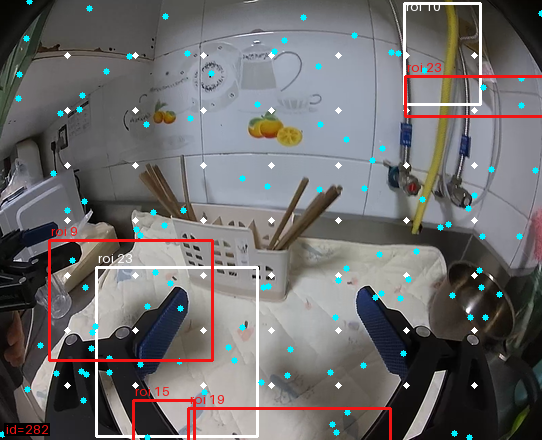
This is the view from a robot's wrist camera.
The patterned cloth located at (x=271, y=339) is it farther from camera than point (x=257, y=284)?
no
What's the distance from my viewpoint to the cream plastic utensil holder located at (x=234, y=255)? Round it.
31 cm
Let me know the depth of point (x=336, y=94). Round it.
31 cm
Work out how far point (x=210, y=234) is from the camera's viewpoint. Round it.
30 cm
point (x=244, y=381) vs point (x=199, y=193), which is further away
point (x=199, y=193)
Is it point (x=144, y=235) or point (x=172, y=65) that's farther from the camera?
point (x=144, y=235)
